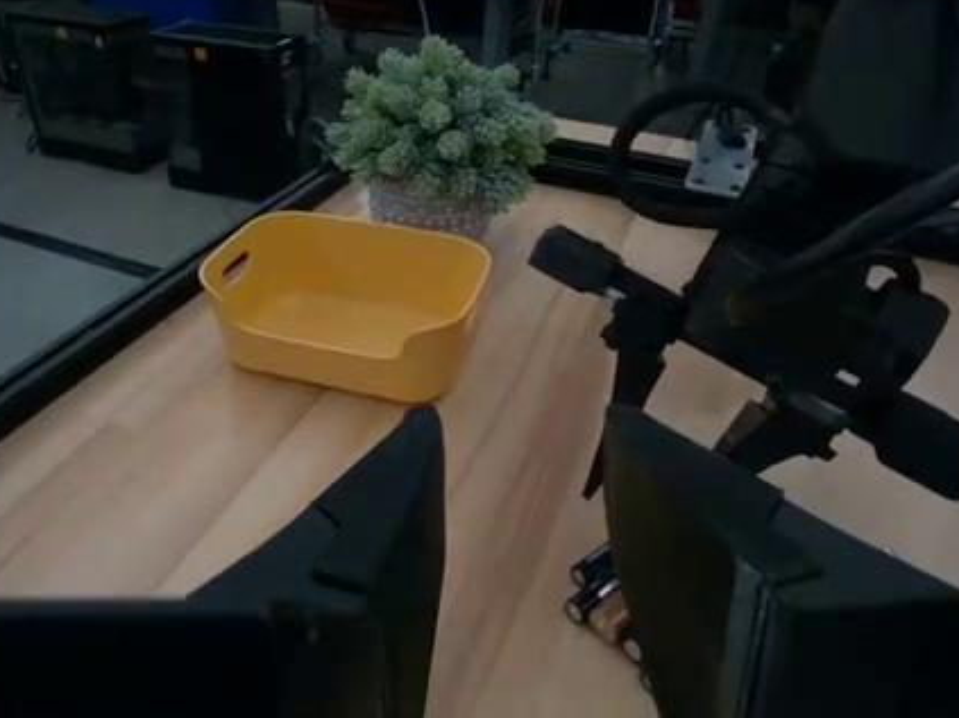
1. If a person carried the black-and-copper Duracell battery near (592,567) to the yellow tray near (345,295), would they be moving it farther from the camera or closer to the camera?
farther
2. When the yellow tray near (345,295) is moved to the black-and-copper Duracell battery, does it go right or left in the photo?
right
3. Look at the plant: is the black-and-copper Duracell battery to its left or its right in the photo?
right
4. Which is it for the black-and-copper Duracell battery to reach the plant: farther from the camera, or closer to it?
farther
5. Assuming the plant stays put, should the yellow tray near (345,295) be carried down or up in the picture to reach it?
up
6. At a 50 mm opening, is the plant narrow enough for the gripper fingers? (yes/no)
no
